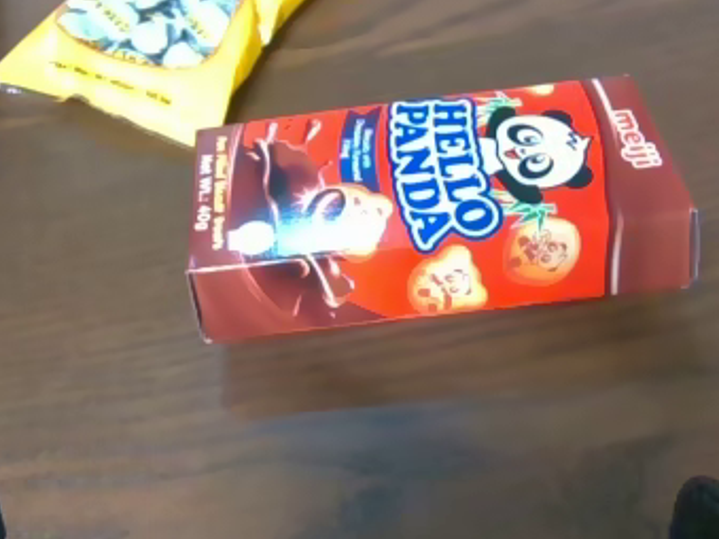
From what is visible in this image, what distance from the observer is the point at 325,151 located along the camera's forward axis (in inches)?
8.25

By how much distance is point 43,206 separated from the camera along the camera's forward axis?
0.264 metres

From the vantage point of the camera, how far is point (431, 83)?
282mm

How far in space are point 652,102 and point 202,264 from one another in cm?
18.2

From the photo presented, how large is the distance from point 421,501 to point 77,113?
0.711 ft

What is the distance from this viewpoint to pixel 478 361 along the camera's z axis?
0.696ft

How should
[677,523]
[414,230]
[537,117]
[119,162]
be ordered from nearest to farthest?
[677,523]
[414,230]
[537,117]
[119,162]

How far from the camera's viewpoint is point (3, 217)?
263 millimetres

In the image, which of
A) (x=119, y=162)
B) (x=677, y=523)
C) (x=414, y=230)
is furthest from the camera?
(x=119, y=162)

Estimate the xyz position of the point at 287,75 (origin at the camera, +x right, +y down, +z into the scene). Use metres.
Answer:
(-0.031, -0.082, 0.292)

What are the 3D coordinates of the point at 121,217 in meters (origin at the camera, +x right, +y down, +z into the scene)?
(-0.090, -0.020, 0.256)

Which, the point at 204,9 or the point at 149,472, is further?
the point at 204,9

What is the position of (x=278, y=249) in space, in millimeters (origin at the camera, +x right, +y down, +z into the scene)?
(-22, -6, 190)

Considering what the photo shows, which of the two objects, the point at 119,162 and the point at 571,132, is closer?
the point at 571,132

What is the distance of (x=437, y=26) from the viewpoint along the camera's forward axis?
0.301 m

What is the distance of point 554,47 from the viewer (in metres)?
0.288

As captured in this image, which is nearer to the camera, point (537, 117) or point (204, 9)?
point (537, 117)

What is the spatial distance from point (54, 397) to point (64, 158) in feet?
0.357

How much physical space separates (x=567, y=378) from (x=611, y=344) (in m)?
0.018

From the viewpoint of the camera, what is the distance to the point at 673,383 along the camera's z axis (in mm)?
203

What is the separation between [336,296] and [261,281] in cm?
2.1

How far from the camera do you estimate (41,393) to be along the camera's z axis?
0.218 meters
